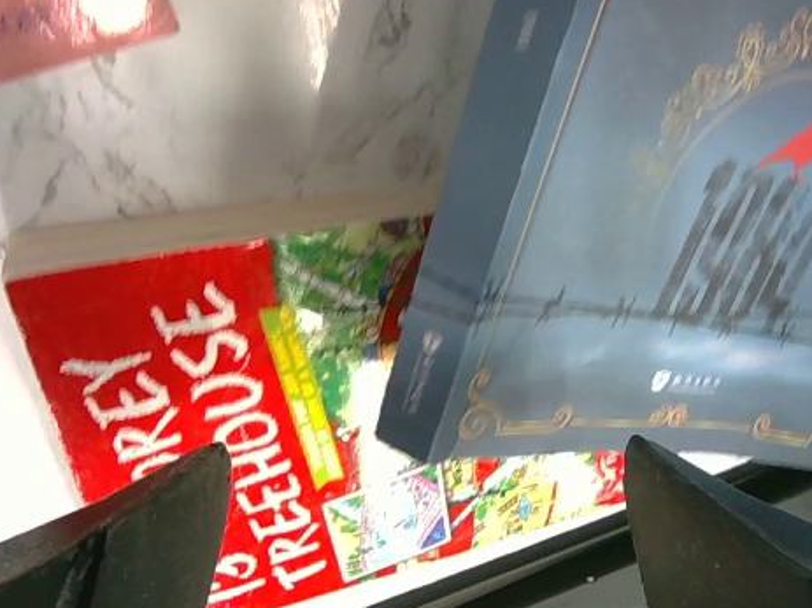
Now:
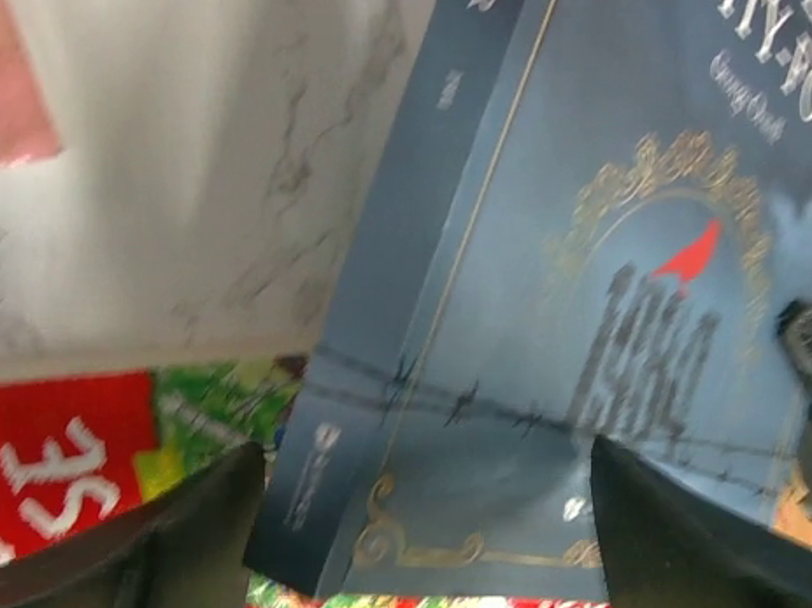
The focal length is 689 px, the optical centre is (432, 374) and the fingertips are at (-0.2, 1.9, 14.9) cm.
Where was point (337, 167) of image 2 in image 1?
[437, 16]
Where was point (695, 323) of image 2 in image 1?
[811, 205]
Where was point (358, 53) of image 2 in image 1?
out of view
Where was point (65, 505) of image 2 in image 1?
[206, 353]
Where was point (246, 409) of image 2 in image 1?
[354, 269]
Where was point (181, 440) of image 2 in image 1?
[298, 298]
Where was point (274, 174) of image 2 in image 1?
[375, 25]
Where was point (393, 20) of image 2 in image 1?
out of view
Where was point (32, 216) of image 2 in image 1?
[154, 87]
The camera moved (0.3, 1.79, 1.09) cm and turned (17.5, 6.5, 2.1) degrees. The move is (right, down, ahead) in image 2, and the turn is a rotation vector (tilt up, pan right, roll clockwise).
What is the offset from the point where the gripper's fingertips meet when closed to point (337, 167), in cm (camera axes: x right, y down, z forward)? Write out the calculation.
In image 1: (437, 16)
Lens distortion: small
Corrected for the turn = (437, 16) rotated by (-17.5, -6.5, -2.1) degrees = (353, 253)
Disparity in y = 253 - 167 = 86 px
Pixels from centre = 253 - 374 = -121 px
Depth = (focal length × move down - pixels from centre × move ahead) / disparity = (689 × 1.79 - (-121) × 1.09) / 86 = (1233.31 - (-131.89)) / 86 = 1365.2 / 86 = 15.9 cm
Right of the camera = (x - centre x) × depth / focal length = (337 - 432) × 15.9 / 689 = -2.2 cm
Down from the camera = (y - centre y) × depth / focal length = (167 - 374) × 15.9 / 689 = -4.8 cm
From the fingertips = (right, down, depth) - fingertips = (-2.2, -4.8, 15.9) - (-0.2, 1.9, 14.9) = (-2.0, -6.7, 1.0) cm
If I closed now, would that point be between the fingertips? no
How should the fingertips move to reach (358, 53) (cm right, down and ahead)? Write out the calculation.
In image 1: out of view, so can't triangulate
Depth ≈ 15.7 cm
Right of the camera = (x - centre x) × depth / focal length = (358 - 432) × 15.7 / 689 = -1.7 cm
Down from the camera = (y - centre y) × depth / focal length = (53 - 374) × 15.7 / 689 = -7.3 cm
From the fingertips = (right, down, depth) - fingertips = (-1.7, -7.3, 15.7) - (-0.2, 1.9, 14.9) = (-1.5, -9.2, 0.8) cm
If I closed now, would that point be between the fingertips? no
